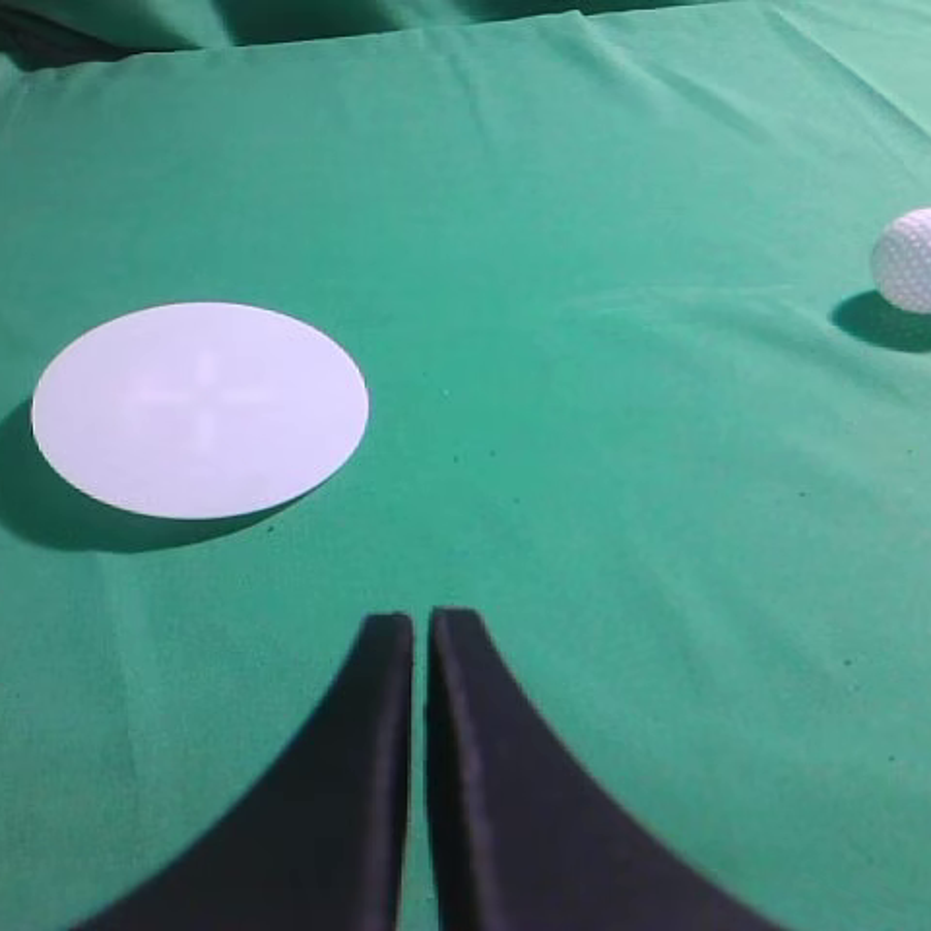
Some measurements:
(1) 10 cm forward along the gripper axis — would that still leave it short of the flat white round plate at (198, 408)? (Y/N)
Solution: Y
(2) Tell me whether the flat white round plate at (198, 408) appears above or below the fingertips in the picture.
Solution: above
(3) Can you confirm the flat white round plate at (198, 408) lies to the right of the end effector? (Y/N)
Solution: N
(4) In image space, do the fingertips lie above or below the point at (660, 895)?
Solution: above
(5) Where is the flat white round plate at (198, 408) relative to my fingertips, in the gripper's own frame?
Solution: left: 7.9 cm / down: 4.3 cm / forward: 22.4 cm
